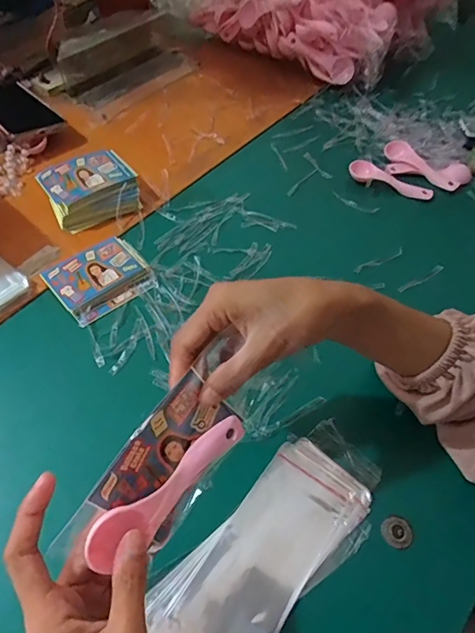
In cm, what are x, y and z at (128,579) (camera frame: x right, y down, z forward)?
(-5.6, 13.5, 21.7)

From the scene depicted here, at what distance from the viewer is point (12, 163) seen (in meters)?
0.569

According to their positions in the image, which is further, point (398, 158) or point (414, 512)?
point (398, 158)

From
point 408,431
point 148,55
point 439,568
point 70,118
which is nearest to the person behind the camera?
point 439,568

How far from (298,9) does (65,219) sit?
0.458 m

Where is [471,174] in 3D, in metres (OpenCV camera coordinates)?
(0.310, -0.187, 0.587)

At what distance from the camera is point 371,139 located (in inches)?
25.60

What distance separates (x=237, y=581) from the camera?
316mm

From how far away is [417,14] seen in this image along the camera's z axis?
2.418 ft

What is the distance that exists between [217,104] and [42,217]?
0.319m

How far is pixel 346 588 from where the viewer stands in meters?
0.314

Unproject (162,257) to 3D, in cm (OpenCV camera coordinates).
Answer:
(-8.5, -6.6, 50.2)

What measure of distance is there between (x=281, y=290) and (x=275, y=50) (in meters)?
0.603

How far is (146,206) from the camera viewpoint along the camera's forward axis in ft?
1.786

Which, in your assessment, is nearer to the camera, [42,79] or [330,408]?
[330,408]

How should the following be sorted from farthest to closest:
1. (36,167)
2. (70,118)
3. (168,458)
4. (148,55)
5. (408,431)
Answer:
1. (148,55)
2. (70,118)
3. (36,167)
4. (408,431)
5. (168,458)

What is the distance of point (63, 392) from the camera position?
40.9 centimetres

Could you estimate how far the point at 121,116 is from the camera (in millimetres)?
641

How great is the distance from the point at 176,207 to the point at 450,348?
0.367 meters

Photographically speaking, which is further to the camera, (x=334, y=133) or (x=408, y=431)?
(x=334, y=133)

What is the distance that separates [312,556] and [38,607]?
200 mm

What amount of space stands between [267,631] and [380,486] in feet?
0.462

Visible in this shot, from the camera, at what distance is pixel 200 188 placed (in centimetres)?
58.0
